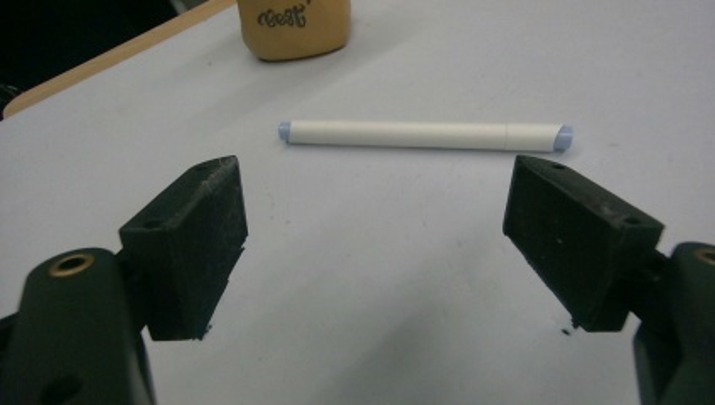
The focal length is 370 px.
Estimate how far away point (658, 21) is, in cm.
21.6
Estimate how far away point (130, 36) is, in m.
1.33
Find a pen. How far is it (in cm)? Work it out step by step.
Location: (427, 135)
Edges: (278, 134), (570, 138)
Apparent size = √((570 - 278)² + (138 - 134)²) = 292 px
Physical size ≈ 14.5 cm
Distance = focal length · physical size / apparent size = 370 · 14.5 / 292 = 18.4 cm
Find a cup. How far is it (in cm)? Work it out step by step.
Location: (292, 27)
Edges: (241, 31), (349, 31)
Apparent size = 349 - 241 = 108 px
Physical size ≈ 7.4 cm
Distance = focal length · physical size / apparent size = 370 · 7.4 / 108 = 25.4 cm
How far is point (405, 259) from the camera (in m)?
0.15
